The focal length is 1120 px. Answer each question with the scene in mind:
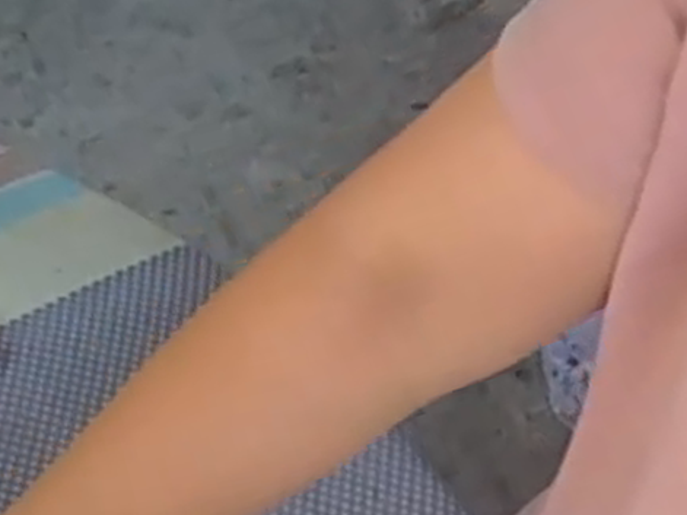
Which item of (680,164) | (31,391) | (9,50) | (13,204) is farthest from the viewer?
(9,50)

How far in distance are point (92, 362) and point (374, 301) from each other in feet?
0.849

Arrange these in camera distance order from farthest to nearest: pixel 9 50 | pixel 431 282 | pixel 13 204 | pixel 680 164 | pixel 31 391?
pixel 9 50
pixel 13 204
pixel 31 391
pixel 431 282
pixel 680 164

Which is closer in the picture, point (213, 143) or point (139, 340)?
point (139, 340)

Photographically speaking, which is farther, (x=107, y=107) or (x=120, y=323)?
(x=107, y=107)

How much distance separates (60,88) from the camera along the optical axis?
185.6 centimetres

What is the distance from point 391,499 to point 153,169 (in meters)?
1.276

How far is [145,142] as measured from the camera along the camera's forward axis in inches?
69.11

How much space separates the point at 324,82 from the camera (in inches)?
73.44

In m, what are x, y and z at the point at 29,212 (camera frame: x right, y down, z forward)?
(-0.171, -0.025, 0.599)

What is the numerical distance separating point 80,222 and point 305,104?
4.155ft

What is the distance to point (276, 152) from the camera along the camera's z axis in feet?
5.780

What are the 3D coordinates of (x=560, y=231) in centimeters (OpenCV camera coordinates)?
(6.0, -0.7, 31.6)

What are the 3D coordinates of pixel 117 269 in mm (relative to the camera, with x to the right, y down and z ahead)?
(-120, 6, 586)

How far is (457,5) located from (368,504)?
1.575 metres

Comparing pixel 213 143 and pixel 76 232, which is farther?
pixel 213 143

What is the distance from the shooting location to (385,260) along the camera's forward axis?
342 millimetres

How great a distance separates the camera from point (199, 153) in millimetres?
1747

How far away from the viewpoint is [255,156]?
174.6 cm

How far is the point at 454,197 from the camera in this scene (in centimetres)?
32.9

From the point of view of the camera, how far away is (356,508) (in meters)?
0.513

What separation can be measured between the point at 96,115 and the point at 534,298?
1.516 m

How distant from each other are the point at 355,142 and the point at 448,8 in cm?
34.5
